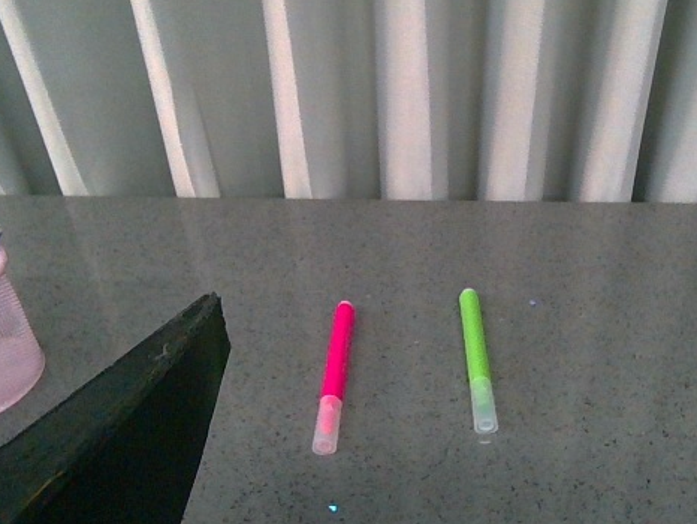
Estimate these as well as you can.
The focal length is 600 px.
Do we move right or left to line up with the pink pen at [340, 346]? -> left
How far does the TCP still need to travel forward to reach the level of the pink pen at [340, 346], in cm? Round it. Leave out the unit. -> 25
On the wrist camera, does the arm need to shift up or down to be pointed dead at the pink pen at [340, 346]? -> down
